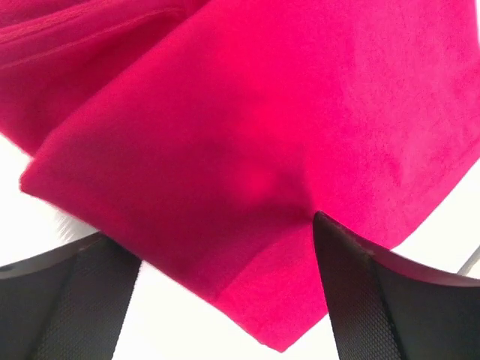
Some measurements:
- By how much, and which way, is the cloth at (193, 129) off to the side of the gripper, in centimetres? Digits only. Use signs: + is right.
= -1.2
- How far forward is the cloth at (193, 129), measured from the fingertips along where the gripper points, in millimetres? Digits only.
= 7
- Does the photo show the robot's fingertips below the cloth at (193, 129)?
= yes
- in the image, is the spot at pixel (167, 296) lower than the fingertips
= yes
